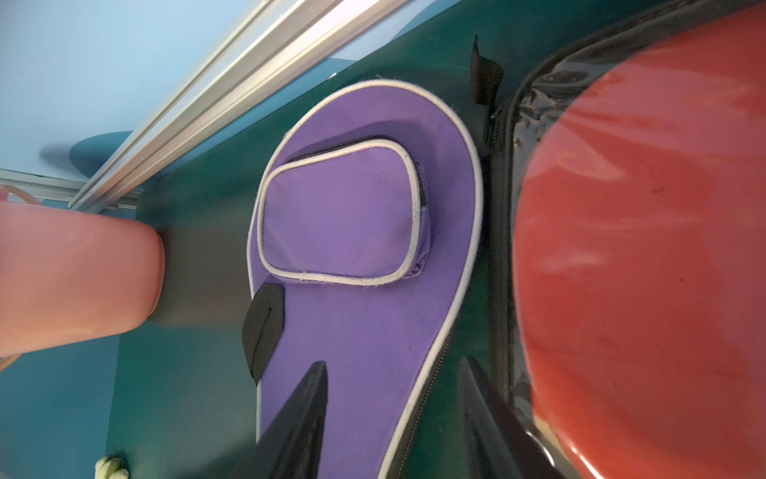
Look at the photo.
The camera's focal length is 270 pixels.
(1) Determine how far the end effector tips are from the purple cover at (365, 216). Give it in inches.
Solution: I'd put it at 3.8 in.
